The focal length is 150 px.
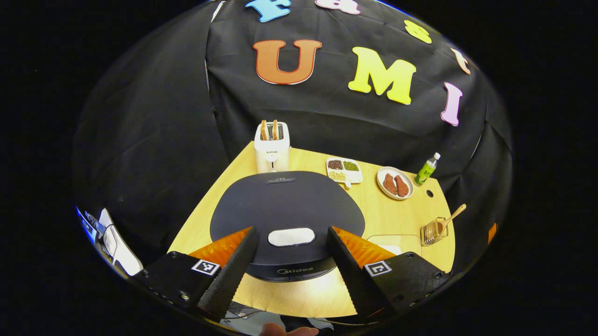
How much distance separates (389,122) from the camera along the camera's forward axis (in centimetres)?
60.7

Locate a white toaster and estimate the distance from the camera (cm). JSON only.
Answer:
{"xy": [272, 152], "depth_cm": 44.1}

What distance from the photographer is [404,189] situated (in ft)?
1.601

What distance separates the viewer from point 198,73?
44.6 cm

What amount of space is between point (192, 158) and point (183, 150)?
0.079 metres

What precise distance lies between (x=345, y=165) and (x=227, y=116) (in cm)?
68.0

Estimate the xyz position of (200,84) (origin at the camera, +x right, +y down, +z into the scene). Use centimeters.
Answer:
(-48.4, -47.8, 50.0)

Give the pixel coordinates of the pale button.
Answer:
[292,237]

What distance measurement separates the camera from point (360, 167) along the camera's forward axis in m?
0.619

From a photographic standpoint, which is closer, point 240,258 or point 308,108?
point 240,258

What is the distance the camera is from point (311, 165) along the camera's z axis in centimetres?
60.7

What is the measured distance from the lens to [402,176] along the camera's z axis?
55.2 cm

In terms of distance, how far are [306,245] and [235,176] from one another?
44.4 centimetres

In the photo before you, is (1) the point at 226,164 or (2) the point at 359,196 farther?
(1) the point at 226,164

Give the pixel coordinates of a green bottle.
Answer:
(427, 169)

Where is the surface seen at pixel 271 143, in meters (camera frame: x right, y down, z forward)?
(-0.081, -0.089, 0.444)

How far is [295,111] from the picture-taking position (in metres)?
0.658

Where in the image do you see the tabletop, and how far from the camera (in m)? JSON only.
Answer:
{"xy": [396, 215], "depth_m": 0.415}

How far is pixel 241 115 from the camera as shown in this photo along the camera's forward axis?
28.29 inches

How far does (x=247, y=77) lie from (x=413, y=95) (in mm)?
816

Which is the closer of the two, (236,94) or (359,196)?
(359,196)
